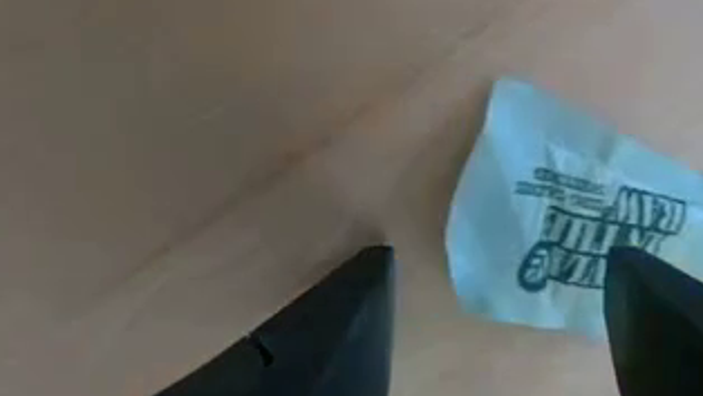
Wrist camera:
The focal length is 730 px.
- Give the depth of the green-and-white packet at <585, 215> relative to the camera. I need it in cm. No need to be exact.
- About 11 centimeters
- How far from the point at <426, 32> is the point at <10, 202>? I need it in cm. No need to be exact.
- About 5 centimeters
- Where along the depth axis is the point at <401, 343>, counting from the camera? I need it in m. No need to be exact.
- About 0.11 meters
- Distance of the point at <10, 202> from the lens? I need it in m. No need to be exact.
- About 0.09 meters
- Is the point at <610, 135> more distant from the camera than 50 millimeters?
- Yes
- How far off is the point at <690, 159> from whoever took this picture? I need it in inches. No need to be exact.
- About 5 inches
